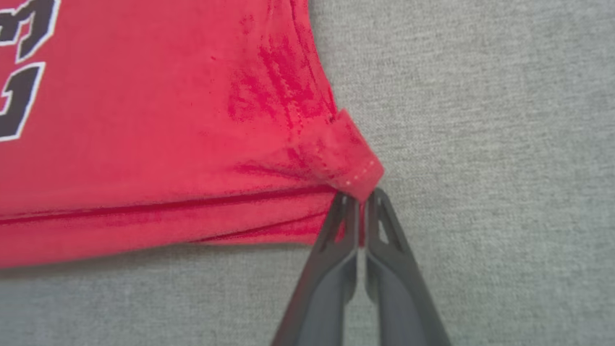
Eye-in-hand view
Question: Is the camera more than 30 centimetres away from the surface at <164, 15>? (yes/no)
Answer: no

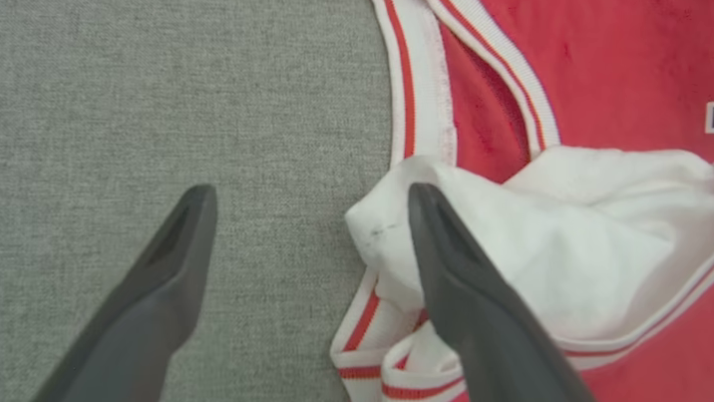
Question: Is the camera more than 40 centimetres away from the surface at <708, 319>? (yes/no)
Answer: no

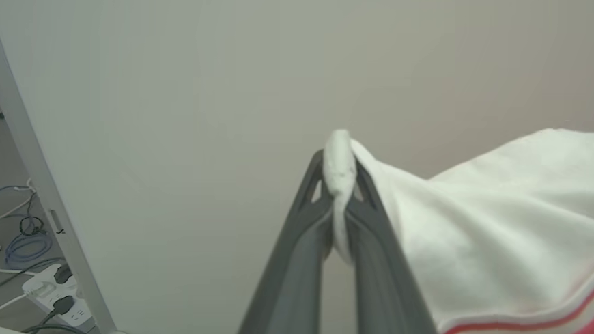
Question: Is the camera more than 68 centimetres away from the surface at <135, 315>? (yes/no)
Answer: no

